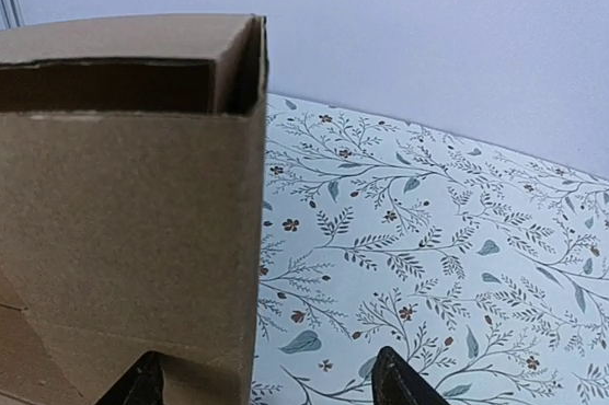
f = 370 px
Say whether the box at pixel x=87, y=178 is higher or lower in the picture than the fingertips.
higher
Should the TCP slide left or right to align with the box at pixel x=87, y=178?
left
